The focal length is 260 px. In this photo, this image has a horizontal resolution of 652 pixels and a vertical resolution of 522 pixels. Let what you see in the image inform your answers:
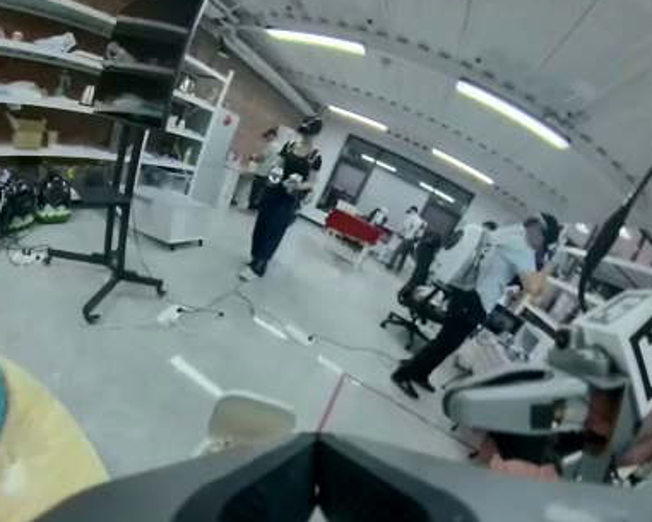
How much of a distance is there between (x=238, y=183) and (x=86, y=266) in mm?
3796

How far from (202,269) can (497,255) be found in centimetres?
221.4

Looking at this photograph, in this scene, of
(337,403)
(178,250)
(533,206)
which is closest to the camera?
(337,403)

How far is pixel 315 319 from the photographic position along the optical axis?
7.216ft

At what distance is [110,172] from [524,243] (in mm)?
3996

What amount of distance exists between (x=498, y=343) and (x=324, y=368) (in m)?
1.35

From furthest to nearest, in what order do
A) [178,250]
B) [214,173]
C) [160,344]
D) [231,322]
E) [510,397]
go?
[214,173]
[178,250]
[231,322]
[160,344]
[510,397]

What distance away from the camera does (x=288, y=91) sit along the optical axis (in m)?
4.71

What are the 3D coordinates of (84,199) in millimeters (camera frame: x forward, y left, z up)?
(968, 1150, 349)

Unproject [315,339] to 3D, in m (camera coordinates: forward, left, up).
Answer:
(1.899, 0.076, -0.599)

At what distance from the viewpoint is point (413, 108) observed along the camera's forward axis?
13.505ft

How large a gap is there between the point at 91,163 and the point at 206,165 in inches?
61.59

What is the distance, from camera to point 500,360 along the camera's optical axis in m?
1.49

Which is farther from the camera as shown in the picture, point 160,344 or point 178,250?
point 178,250

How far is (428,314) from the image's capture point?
2.46 metres

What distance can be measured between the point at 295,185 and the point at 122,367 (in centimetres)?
184.7

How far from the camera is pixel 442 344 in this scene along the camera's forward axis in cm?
169.1

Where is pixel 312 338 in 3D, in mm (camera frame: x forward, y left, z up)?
(1883, 101, -580)

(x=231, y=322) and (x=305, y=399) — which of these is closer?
(x=305, y=399)

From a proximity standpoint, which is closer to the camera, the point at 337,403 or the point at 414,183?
the point at 337,403

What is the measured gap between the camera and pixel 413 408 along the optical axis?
63.76 inches

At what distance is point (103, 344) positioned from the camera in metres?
0.97

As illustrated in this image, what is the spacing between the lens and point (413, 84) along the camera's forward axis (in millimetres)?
3343
